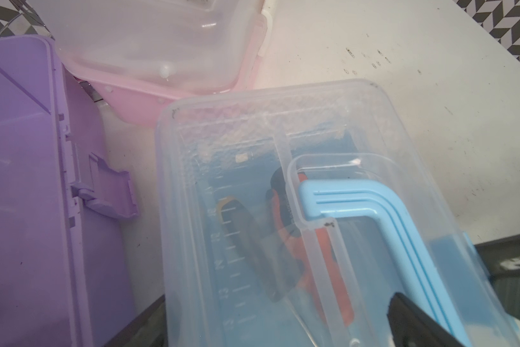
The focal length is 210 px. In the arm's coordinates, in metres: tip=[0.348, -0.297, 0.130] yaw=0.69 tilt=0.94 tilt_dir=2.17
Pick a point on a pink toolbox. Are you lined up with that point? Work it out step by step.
Pink toolbox: pixel (146, 38)
Going straight down, the gripper lands at: (252, 292)
Gap right in the image ≈ -0.095 m
Gap up in the image ≈ 0.166 m
Image right, in the arm's axes = (cos(yaw), sin(yaw)) = (cos(0.69), sin(0.69)) = (0.771, 0.637)
Image up, in the arm's axes = (-sin(yaw), cos(yaw)) = (-0.637, 0.771)
Move = gap right · image right + gap up · image up = -0.095 · (0.771, 0.637) + 0.166 · (-0.637, 0.771) = (-0.179, 0.067) m
New position = tip + move = (0.348, -0.297) + (-0.179, 0.067) = (0.169, -0.230) m
Length of the move = √((-0.179)² + 0.067²) = 0.191 m
Lined up (within 0.02 m)? 0.191 ≥ 0.02, so no
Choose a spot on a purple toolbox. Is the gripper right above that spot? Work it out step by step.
Purple toolbox: pixel (13, 171)
Going straight down, the gripper lands at: (252, 292)
Gap right in the image ≈ -0.246 m
Gap up in the image ≈ 0.104 m
Image right, in the arm's axes = (cos(yaw), sin(yaw)) = (cos(0.69), sin(0.69)) = (0.771, 0.637)
Image up, in the arm's axes = (-sin(yaw), cos(yaw)) = (-0.637, 0.771)
Move = gap right · image right + gap up · image up = -0.246 · (0.771, 0.637) + 0.104 · (-0.637, 0.771) = (-0.256, -0.077) m
New position = tip + move = (0.348, -0.297) + (-0.256, -0.077) = (0.092, -0.374) m
Length of the move = √((-0.256)² + (-0.077)²) = 0.267 m
Lined up (within 0.02 m)? 0.267 ≥ 0.02, so no
